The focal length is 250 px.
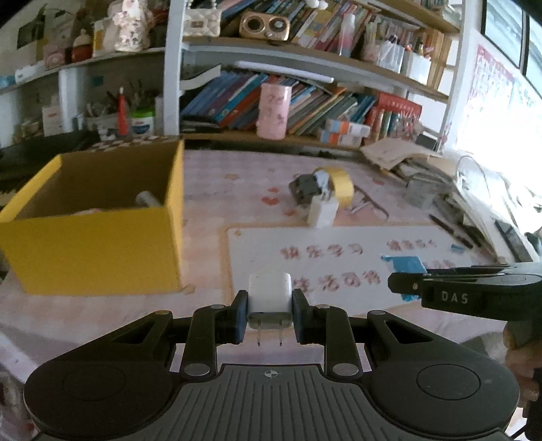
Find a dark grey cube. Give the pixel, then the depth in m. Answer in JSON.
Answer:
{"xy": [303, 188], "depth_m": 0.434}

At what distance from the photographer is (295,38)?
55.7 cm

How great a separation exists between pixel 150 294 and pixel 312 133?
670 millimetres

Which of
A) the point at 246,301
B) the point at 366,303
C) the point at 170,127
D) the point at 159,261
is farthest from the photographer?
the point at 170,127

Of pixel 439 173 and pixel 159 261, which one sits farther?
pixel 439 173

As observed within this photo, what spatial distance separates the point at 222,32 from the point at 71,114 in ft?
1.809

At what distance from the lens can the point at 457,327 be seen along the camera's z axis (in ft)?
0.867

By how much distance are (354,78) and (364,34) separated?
167mm

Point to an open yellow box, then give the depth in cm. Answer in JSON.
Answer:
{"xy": [95, 221], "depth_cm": 18.3}

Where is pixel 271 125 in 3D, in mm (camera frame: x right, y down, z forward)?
(-4, -291, 641)

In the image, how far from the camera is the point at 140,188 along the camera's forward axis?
37.2cm

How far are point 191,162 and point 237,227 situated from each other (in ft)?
0.925

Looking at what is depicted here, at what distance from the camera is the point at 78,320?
20.4cm

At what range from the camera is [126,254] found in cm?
21.5

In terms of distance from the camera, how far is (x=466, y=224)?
0.476 metres

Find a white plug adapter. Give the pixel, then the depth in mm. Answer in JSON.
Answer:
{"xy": [270, 297], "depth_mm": 122}

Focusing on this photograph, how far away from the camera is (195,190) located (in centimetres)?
45.7

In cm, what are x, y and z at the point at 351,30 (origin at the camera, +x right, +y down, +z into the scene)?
(22.5, -58.0, 52.6)

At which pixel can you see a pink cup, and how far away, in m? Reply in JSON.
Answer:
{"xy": [273, 110], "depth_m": 0.617}

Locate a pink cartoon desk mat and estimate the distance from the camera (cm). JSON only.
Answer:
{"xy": [339, 251], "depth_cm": 36.5}

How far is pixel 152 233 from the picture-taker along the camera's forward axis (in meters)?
0.211

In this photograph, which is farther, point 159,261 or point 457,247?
point 457,247
